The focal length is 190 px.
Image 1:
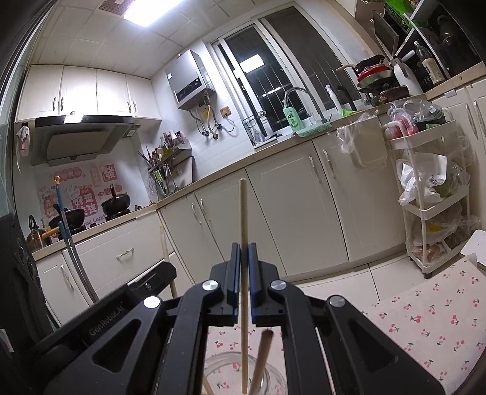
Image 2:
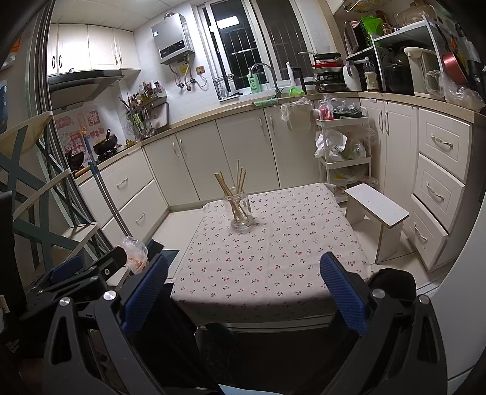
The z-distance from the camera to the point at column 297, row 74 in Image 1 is 1.26 metres.
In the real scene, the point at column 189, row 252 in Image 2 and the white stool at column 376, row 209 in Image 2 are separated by 0.84 metres, point to point.
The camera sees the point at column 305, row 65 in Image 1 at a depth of 1.21 metres.
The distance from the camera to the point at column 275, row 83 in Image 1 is 1.37 metres.
